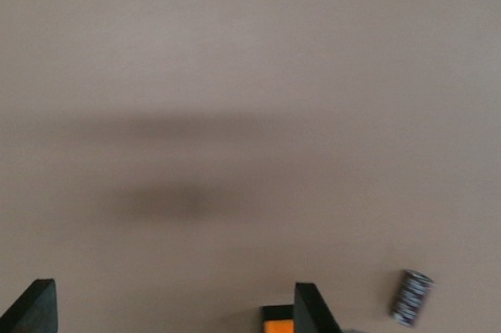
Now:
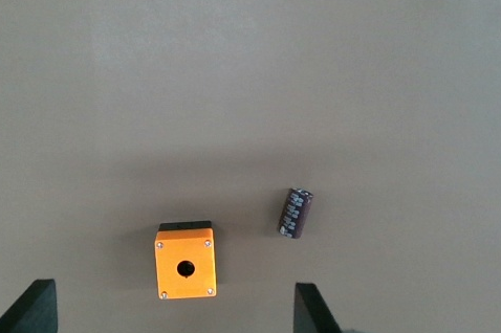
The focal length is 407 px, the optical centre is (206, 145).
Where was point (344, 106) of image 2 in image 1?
[469, 186]
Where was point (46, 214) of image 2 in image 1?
[135, 294]
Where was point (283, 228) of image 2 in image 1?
[397, 315]
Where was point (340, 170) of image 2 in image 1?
[457, 252]
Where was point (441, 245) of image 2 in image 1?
out of view
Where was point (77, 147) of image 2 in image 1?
[177, 222]
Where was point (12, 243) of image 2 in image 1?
[93, 325]
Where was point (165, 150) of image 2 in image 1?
[275, 228]
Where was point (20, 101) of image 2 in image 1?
[116, 169]
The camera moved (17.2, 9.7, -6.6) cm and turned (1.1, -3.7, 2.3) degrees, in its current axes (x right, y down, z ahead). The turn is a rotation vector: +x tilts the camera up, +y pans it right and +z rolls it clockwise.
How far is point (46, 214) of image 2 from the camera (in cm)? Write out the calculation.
In image 1: (135, 294)
Lens distortion: small
Without the rotation = (135, 294) rotated by (-1.1, 3.7, -2.3) degrees = (168, 304)
Parallax in x = 168 - 46 = 122 px
Pixels from centre = 168 - 206 = -38 px
Depth = (focal length × move right - pixels from centre × move ahead) / parallax = (407 × 17.2 - (-38) × (-6.6)) / 122 = (7000.4 - 250.8) / 122 = 6749.6 / 122 = 55.3 cm
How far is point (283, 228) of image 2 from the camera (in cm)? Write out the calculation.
In image 1: (397, 315)
Lens distortion: small
Without the rotation = (397, 315) rotated by (-1.1, 3.7, -2.3) degrees = (439, 322)
Parallax in x = 439 - 283 = 156 px
Pixels from centre = 439 - 206 = 233 px
Depth = (focal length × move right - pixels from centre × move ahead) / parallax = (407 × 17.2 - 233 × (-6.6)) / 156 = (7000.4 - (-1537.8)) / 156 = 8538.2 / 156 = 54.7 cm
